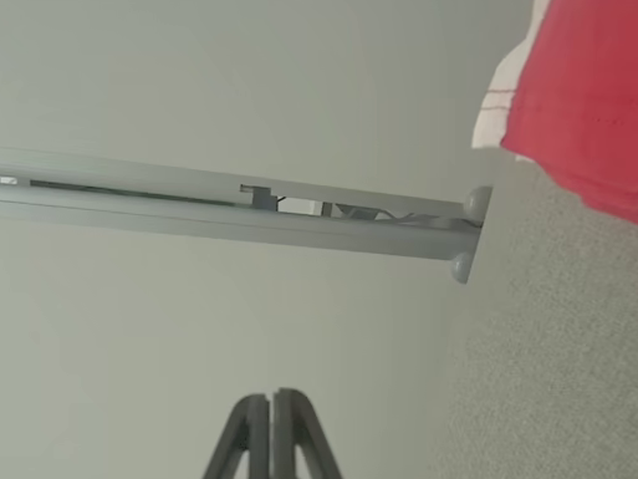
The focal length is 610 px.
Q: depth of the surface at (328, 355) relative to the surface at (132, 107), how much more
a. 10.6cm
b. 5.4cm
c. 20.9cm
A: a
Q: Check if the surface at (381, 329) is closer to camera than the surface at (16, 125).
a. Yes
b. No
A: b
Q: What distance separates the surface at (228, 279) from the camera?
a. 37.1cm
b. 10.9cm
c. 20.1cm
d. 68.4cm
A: d
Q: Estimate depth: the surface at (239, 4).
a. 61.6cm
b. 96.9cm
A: a
